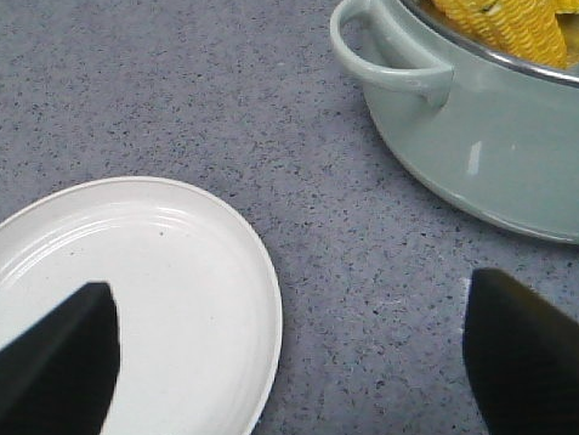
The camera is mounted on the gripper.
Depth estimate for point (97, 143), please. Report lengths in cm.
43.2
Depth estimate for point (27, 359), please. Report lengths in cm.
8.9
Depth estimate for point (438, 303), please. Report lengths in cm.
34.3
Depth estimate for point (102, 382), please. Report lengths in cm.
10.9
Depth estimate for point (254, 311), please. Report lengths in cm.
33.4
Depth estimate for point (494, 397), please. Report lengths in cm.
11.0
